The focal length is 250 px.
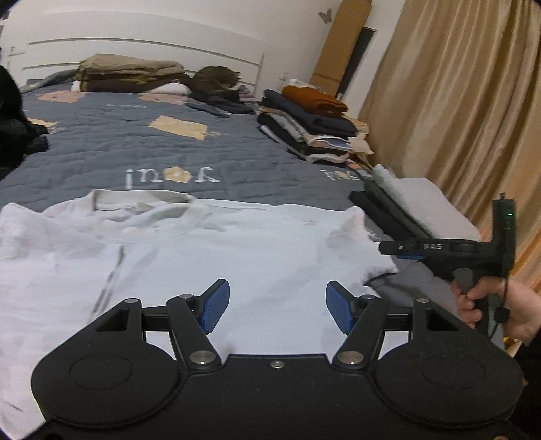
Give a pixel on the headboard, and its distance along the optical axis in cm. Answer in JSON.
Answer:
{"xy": [142, 51], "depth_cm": 114.7}

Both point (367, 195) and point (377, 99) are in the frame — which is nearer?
point (367, 195)

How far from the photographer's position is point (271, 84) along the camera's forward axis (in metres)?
1.897

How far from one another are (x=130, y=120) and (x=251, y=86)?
1.326 meters

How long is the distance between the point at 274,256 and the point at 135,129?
2.002ft

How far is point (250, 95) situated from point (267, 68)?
0.358m

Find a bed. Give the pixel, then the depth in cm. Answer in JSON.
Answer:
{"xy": [142, 149], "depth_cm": 52.4}

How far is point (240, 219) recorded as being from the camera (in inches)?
15.74

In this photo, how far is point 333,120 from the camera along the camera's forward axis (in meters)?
0.860

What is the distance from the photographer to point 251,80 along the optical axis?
1730 millimetres

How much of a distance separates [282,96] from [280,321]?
34.93 inches

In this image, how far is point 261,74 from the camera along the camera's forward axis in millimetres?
1786

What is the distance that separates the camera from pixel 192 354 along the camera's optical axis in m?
0.060

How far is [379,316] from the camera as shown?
0.270 feet

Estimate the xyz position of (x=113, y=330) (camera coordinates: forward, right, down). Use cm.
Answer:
(7.2, -6.0, 3.9)

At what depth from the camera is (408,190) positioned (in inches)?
22.41

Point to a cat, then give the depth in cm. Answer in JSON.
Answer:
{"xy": [216, 80], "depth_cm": 137.1}

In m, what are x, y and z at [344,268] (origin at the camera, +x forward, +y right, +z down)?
(0.382, 0.103, 0.071)

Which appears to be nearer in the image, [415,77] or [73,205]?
[73,205]

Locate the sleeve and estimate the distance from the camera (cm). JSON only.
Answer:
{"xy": [355, 220], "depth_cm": 50.9}

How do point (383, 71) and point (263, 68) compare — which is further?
point (263, 68)
